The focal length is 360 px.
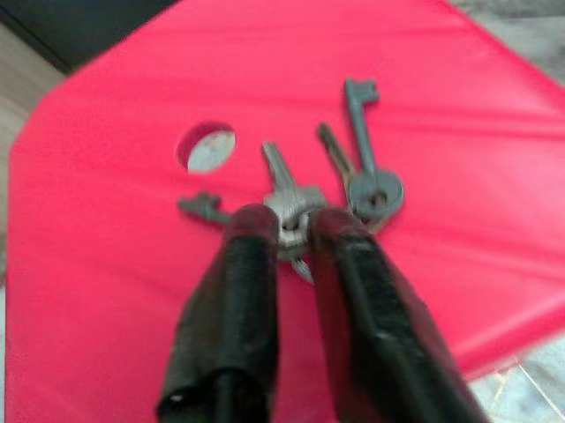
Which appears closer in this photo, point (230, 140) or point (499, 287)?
point (499, 287)

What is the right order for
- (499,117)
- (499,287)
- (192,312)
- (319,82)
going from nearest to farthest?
(192,312)
(499,287)
(499,117)
(319,82)

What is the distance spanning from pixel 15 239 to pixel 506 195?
0.804 feet

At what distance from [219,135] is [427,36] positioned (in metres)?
0.112

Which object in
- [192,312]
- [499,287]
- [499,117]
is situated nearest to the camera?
[192,312]

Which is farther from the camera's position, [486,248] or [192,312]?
[486,248]

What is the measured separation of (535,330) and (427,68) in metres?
0.112

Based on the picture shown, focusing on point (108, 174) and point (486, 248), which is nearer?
point (486, 248)

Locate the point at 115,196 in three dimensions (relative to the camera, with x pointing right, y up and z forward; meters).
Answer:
(-0.087, 0.006, 0.187)

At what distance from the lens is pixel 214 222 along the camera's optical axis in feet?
0.502

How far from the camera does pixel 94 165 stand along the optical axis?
206 millimetres

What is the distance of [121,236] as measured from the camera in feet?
0.564

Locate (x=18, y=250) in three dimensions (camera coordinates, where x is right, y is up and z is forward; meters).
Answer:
(-0.147, -0.023, 0.199)

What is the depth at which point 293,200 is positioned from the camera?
140 mm

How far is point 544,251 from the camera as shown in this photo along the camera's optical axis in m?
0.110

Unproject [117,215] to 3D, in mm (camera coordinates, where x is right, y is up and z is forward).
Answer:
(-82, -3, 180)

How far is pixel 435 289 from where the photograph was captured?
11.5cm

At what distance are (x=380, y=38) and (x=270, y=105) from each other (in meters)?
0.063

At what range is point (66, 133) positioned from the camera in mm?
233

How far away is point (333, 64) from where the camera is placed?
6.95 inches

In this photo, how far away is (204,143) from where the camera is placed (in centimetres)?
18.8

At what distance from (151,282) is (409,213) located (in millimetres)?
109

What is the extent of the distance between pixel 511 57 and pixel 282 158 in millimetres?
103
